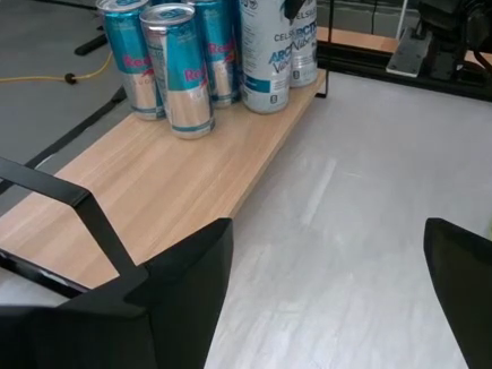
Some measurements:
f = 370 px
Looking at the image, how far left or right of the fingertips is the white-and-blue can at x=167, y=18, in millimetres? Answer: left by 128 millimetres
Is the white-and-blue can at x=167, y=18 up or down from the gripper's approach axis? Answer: up
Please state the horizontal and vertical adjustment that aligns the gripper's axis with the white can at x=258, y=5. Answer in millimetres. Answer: left by 45 millimetres, then up by 84 millimetres
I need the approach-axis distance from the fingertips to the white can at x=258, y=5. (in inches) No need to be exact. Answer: about 12 inches
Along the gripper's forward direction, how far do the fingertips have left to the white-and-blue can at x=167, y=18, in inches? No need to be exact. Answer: about 11 inches
